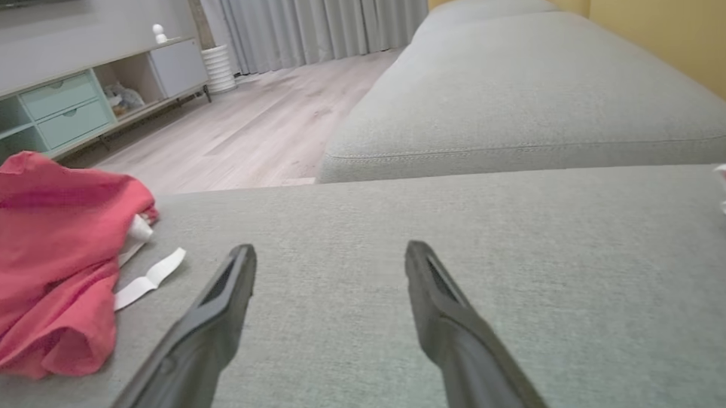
(1) What's the depth to point (410, 153) (feet)?
Solution: Around 1.7ft.
(2) Quick one: depth of point (295, 102) (feet)?
Solution: Around 7.7ft.
(3) Estimate the real-world distance between point (126, 59) and point (410, 153). (Unit: feet)
Solution: Around 8.5ft.
(4) Does point (234, 146) fall at a range of less than 10ft from the camera? Yes or no?
Solution: Yes.
(5) Please tell me the depth of point (76, 205) as seen from the camera. (Unit: feet)
Solution: Around 0.9ft.
(6) Who's closer to the camera, point (16, 105) or point (126, 59)?
Solution: Point (16, 105).
(7) What is the distance between point (712, 36) and point (295, 102), measured point to point (feet)?
Solution: Around 6.6ft.
(8) How far back from the lens is point (712, 36) (feet)?
Solution: Around 2.0ft.
